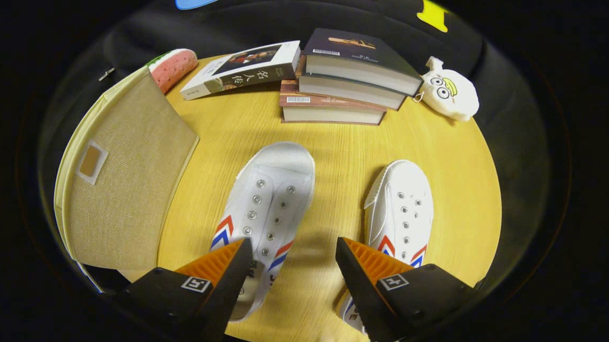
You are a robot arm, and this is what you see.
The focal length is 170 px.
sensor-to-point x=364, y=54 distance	7.4 inches.
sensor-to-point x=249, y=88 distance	12.8 inches.
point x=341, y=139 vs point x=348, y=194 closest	Point x=348, y=194.
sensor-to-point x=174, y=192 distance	8.3 inches.
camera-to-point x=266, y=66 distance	9.4 inches.
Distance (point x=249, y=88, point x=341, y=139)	9.3 inches.
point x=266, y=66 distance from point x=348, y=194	10.6 inches.
